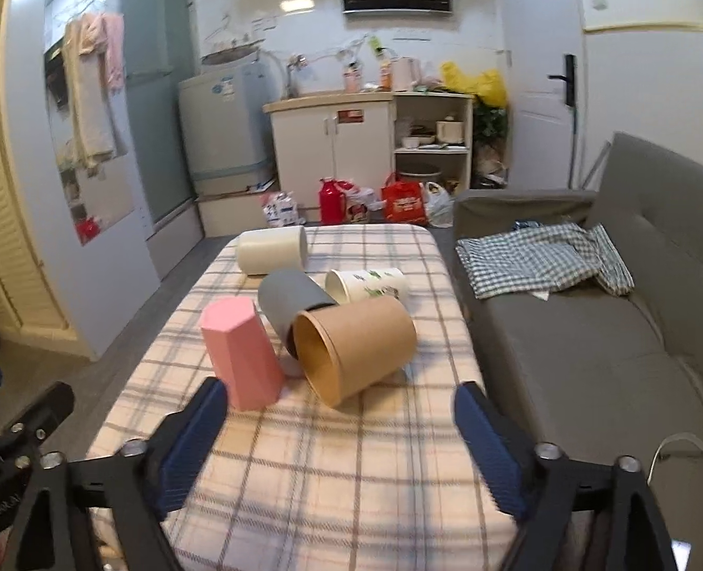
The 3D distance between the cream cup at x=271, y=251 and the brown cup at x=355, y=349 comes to 26.0 centimeters.
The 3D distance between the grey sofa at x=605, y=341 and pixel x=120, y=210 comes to 185.3 centimeters.
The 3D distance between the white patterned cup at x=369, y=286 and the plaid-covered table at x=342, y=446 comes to 17.2 centimeters.
